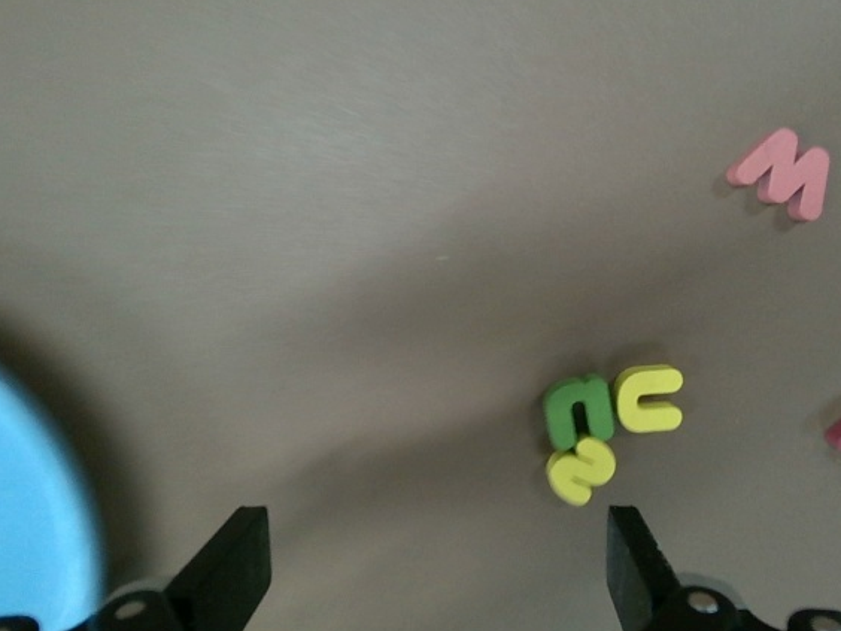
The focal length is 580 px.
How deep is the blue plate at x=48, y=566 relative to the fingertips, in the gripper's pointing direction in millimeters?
Approx. 22mm.
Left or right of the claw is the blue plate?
Left.
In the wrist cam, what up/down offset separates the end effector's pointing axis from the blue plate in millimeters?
27mm down.
